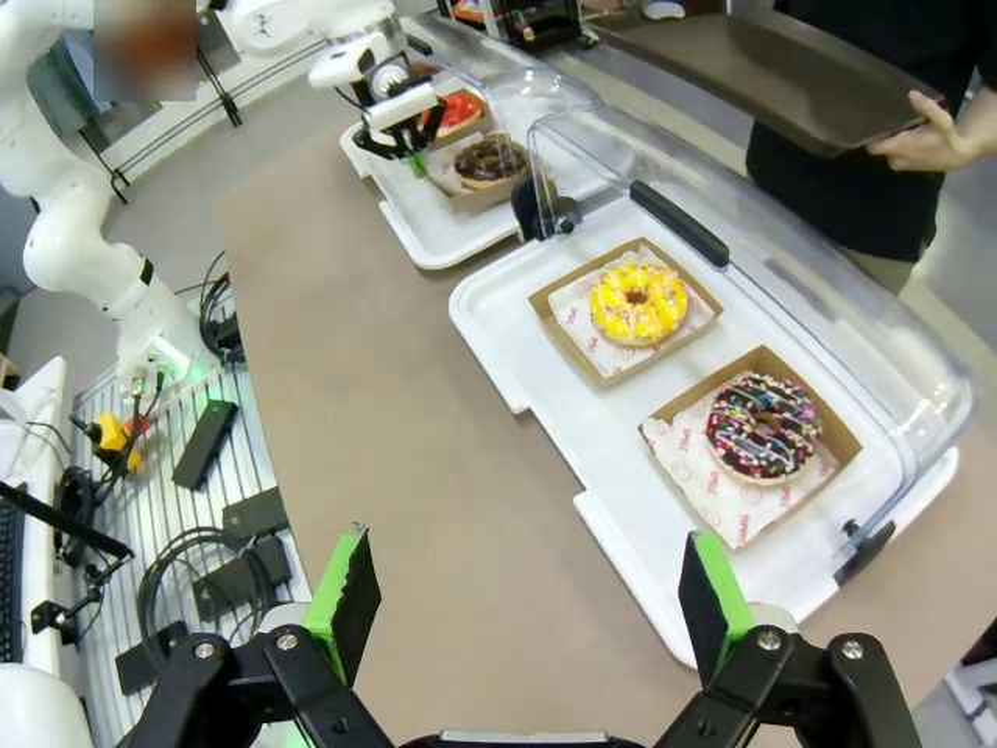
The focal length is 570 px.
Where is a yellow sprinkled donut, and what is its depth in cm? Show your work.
Location: (639, 299)
Edges: (591, 304), (687, 304)
Size in the image = 687 − 591 = 96 px
Actual size ≈ 9.3 cm
Distance = focal length × actual size / size in the image = 570 × 9.3 / 96 = 55.2 cm
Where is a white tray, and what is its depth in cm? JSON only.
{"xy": [639, 518], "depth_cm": 43.8}
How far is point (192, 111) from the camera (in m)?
3.071
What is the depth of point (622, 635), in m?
0.394
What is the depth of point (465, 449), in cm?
51.5
